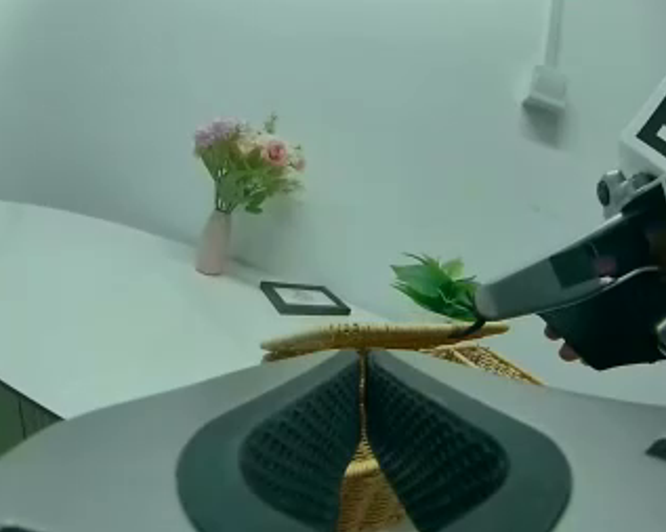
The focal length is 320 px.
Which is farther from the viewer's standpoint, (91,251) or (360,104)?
(360,104)

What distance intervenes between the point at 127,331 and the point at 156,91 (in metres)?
0.711

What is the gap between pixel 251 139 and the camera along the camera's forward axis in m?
0.554

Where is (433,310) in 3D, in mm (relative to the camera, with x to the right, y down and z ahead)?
(157, 73, 490)

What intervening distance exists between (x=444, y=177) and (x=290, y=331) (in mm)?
451

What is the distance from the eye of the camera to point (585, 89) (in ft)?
1.804

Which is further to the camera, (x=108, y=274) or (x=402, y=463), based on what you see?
(x=108, y=274)

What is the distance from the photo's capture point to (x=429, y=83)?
619mm

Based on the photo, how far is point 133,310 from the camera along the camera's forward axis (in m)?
0.424

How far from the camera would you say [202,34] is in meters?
0.697

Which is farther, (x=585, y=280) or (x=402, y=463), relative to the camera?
(x=585, y=280)

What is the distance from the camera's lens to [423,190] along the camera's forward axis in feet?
2.185

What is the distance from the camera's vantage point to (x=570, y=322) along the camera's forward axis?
172mm

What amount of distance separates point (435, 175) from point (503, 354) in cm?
45.1

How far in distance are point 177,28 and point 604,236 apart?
1056 millimetres

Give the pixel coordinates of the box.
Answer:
(385, 339)

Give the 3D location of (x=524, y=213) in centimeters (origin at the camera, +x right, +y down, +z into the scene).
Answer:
(43.1, -10.6, 63.4)

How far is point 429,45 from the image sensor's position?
60.1 centimetres
